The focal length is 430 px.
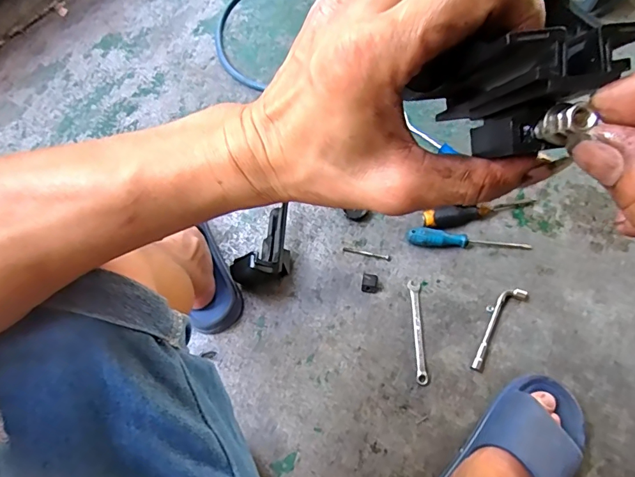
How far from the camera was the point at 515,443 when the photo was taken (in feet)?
1.687

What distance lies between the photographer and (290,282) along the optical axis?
70.0 cm

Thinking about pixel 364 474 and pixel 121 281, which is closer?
pixel 121 281

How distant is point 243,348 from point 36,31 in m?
1.037

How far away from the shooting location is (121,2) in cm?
110.0

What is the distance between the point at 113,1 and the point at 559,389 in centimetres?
129.7

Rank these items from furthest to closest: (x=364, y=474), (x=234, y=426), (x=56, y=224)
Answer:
(x=364, y=474) → (x=234, y=426) → (x=56, y=224)

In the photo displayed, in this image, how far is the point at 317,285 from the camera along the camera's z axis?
695 mm

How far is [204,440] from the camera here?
0.875 ft

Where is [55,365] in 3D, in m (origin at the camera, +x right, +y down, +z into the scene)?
(-0.138, 0.067, 0.227)

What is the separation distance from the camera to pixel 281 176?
195 mm

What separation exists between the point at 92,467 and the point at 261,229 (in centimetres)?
51.8

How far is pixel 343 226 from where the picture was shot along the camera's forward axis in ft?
2.397

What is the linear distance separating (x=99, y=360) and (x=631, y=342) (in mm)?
702

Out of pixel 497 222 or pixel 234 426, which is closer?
pixel 234 426

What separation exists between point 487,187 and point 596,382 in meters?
0.598

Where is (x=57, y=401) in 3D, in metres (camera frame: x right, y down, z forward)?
(-0.139, 0.087, 0.229)

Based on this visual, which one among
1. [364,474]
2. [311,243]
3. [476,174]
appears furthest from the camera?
[311,243]

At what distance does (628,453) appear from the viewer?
1.883ft

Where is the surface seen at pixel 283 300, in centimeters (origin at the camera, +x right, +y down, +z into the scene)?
(-5.4, 10.0, 69.1)

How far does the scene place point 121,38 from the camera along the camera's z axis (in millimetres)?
1031

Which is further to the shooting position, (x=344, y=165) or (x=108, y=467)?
(x=108, y=467)

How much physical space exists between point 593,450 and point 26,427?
0.665 meters
